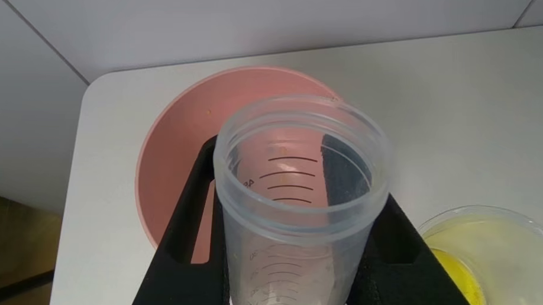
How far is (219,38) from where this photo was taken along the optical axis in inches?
13.08

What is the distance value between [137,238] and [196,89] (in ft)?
0.446

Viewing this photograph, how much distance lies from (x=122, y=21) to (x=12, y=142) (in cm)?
33.4

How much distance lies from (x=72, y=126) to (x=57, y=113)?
3.5 centimetres

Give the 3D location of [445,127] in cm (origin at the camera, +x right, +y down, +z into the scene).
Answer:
(13.9, -2.0, 31.8)

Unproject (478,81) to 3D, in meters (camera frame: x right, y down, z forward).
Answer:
(0.172, -0.059, 0.330)

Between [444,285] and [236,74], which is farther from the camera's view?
[236,74]

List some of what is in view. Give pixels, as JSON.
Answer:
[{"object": "emptied clear test tube", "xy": [299, 209]}]

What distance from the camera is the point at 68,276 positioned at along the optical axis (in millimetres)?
300

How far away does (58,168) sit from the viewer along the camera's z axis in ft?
2.027

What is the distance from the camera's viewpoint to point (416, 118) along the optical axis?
12.72 inches

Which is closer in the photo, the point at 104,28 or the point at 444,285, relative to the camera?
the point at 444,285

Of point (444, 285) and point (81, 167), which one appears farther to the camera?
point (81, 167)

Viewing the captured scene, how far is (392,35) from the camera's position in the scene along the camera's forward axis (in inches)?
13.64

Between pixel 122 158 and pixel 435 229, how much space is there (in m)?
0.260

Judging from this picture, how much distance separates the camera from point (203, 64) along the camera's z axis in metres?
0.362

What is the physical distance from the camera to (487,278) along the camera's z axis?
0.266 meters

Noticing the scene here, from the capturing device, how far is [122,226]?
12.26 inches
